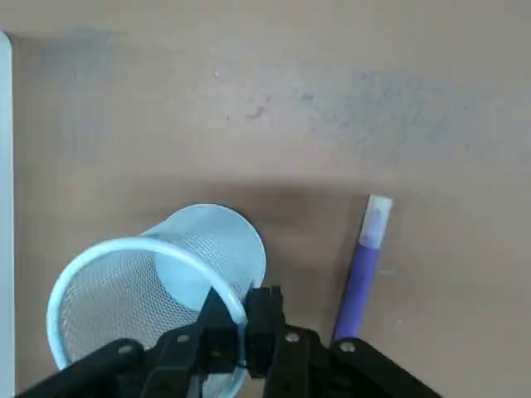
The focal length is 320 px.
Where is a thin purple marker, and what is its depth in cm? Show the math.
Position in the image: (362, 271)
Endpoints: (350, 266), (374, 273)
Span in the image = √((374 − 350)² + (273 − 266)²) = 25 px
Physical span ≈ 1.7 cm
Distance = focal length × physical span / span in the image = 320 × 1.7 / 25 = 21.8 cm
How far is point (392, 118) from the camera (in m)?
0.22
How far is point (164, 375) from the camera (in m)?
0.08
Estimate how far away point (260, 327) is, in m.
0.11
